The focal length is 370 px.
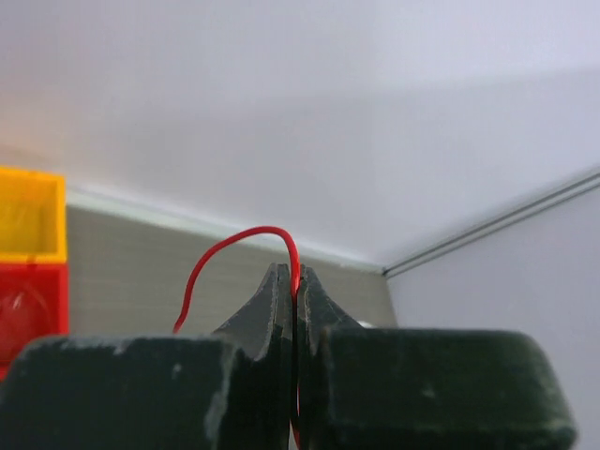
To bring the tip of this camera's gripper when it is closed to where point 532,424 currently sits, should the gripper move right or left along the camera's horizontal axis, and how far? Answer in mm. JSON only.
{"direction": "right", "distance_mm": 22}

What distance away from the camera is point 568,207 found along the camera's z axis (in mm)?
777

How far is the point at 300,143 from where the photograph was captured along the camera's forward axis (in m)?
0.551

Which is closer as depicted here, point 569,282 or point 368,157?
point 368,157

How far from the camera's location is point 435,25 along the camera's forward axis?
412mm

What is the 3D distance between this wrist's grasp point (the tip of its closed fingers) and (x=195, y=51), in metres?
0.341

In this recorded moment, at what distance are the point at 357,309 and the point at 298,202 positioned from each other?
34.8 cm

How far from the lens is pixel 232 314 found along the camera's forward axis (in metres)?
0.641

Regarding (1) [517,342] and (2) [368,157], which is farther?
(2) [368,157]

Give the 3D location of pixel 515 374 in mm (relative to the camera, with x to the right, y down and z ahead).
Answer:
(19, 13, 32)

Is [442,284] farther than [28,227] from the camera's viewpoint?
Yes

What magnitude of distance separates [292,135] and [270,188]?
0.133 m

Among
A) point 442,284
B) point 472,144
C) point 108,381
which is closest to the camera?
point 108,381

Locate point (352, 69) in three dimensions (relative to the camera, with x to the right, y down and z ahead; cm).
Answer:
(6.2, -19.2, 44.7)

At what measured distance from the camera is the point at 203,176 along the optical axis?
1.918ft

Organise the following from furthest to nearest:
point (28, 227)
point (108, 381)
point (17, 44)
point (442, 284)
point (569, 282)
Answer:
point (442, 284)
point (569, 282)
point (28, 227)
point (17, 44)
point (108, 381)

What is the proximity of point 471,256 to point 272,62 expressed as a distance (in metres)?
0.716

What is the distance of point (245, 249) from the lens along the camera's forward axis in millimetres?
729

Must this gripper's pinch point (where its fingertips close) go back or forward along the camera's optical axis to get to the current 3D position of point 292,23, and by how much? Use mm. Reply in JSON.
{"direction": "forward", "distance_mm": 235}

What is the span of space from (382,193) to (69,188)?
1.733ft

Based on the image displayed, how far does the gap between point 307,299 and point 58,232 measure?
443 mm

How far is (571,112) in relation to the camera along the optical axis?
57.4 cm

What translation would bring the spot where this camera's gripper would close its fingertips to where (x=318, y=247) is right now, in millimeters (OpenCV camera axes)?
(45, 29, 730)

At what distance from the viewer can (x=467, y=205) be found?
80.4cm

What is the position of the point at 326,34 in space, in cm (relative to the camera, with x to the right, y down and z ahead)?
(2.8, -21.2, 40.1)

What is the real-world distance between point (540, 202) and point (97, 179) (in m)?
0.873

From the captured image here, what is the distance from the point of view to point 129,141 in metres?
0.495
